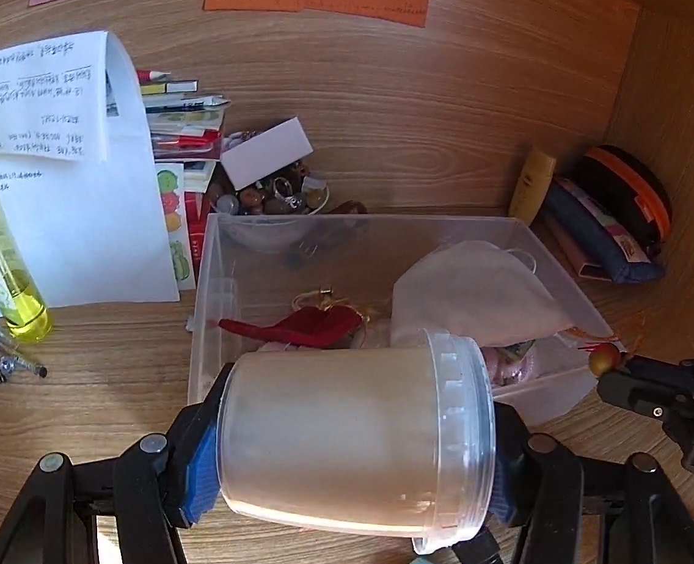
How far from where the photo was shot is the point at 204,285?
193 millimetres

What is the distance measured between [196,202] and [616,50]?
0.545 meters

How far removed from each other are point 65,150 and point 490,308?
0.259 meters

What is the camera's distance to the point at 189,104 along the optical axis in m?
0.233

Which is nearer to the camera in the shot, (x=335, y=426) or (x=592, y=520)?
(x=335, y=426)

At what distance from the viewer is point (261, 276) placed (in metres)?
0.289

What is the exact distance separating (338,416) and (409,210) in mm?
380

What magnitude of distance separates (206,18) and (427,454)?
0.350 metres

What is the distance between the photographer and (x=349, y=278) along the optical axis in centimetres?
30.7

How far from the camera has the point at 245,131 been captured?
334mm

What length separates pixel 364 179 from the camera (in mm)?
401

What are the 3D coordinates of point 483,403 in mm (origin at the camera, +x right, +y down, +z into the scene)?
(31, 28, 78)

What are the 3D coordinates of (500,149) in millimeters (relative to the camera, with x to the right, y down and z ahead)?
(190, -163, 417)

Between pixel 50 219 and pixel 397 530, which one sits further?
pixel 50 219

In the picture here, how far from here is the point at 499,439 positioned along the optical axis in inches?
3.03

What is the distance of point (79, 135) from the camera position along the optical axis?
0.144 meters

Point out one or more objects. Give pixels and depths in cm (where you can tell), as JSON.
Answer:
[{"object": "frosted plastic jar", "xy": [349, 429], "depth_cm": 8.0}, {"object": "clear plastic bin", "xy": [214, 270]}, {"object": "screw lid", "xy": [462, 435], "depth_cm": 7.4}]

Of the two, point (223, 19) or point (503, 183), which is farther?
point (503, 183)
